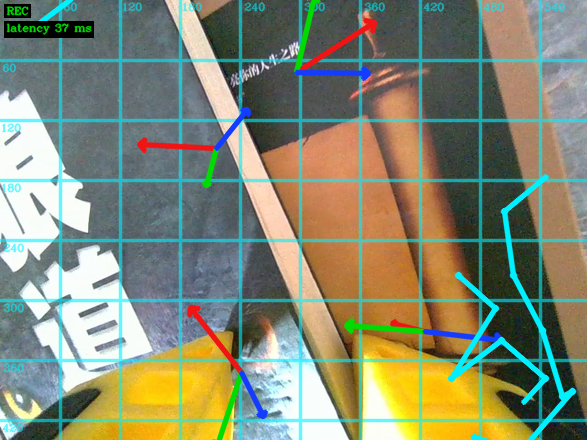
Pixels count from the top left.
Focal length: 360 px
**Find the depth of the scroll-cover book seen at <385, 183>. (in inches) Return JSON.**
{"answer_in": 3.2}

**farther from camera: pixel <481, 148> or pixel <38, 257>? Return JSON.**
{"answer": "pixel <38, 257>"}

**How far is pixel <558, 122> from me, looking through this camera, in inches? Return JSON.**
{"answer_in": 3.2}

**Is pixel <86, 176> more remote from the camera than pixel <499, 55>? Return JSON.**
{"answer": true}

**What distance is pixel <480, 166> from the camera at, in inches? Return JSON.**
{"answer_in": 2.9}

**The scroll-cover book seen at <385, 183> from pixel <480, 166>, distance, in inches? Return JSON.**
{"answer_in": 0.8}

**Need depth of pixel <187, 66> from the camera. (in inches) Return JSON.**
{"answer_in": 3.4}

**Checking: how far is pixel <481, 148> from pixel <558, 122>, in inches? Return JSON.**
{"answer_in": 1.0}

